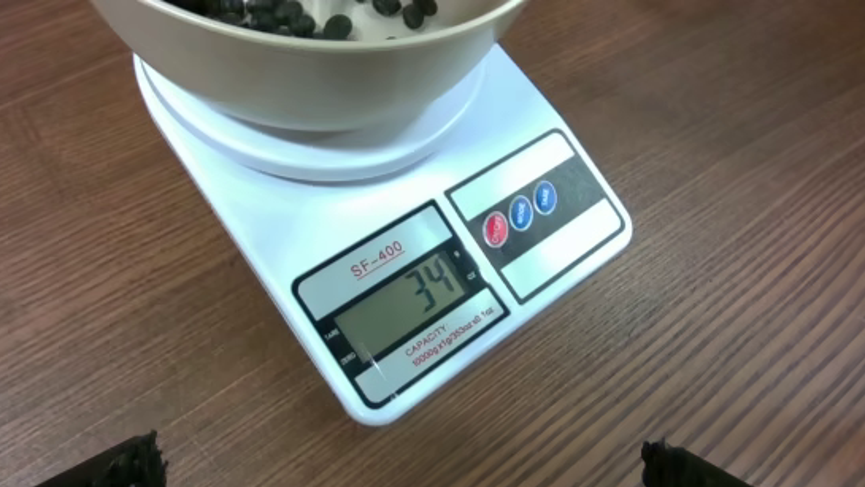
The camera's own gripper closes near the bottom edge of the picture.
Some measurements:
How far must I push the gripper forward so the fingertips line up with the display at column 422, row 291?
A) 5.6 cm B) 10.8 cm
B
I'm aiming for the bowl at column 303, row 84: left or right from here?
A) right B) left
B
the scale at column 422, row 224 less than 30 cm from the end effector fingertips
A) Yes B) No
A
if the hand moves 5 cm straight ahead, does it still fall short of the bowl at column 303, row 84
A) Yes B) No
A
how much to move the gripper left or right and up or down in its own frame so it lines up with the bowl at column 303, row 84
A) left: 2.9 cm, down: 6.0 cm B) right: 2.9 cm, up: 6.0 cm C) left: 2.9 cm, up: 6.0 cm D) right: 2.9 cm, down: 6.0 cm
C
